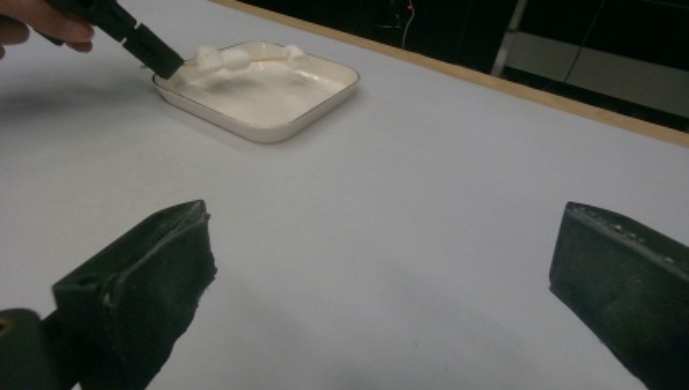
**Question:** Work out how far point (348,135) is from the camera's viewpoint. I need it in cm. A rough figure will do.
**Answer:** roughly 29 cm

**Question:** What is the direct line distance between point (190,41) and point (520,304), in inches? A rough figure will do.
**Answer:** roughly 18 in

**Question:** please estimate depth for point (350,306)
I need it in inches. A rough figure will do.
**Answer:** roughly 7 in

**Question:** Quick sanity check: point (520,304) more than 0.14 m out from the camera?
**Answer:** yep

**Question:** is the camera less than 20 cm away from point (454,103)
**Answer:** nope

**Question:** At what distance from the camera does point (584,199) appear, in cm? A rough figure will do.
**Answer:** roughly 25 cm

